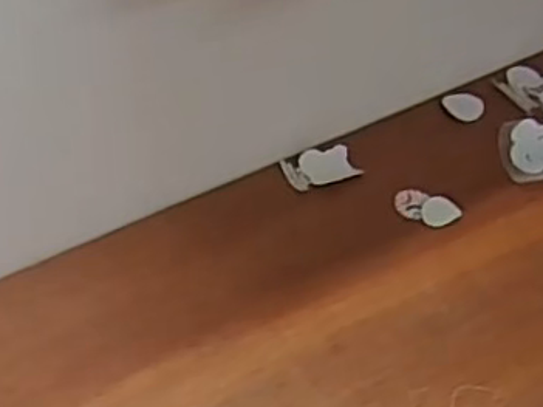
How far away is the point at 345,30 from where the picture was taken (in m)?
1.29

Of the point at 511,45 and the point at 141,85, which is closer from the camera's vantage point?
the point at 141,85

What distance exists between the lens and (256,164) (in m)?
1.27

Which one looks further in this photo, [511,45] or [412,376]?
[511,45]

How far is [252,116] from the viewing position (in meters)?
1.24

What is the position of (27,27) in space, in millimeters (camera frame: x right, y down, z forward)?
(-281, -199, 1024)

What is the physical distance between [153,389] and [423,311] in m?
0.34

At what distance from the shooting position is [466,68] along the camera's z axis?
1536mm

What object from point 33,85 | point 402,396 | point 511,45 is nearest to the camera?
point 402,396

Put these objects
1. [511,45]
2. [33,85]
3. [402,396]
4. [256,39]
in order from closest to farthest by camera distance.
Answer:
[402,396] < [33,85] < [256,39] < [511,45]

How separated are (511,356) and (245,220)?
38.0cm

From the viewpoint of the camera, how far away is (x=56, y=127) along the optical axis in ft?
3.57

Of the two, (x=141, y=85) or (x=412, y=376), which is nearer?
(x=412, y=376)

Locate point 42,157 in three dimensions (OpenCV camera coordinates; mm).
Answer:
(-285, -56, 1090)

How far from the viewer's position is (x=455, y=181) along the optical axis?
121.5cm

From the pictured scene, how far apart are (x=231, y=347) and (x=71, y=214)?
0.995 ft

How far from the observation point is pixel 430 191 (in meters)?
1.20

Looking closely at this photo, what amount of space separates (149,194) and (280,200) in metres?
0.18

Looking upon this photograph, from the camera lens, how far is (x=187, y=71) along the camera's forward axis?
3.809 feet

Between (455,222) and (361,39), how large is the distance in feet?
1.09

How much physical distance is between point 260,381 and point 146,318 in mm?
162

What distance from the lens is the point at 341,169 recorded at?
1220 millimetres

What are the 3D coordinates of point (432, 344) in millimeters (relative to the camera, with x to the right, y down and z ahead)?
(188, 165, 1003)
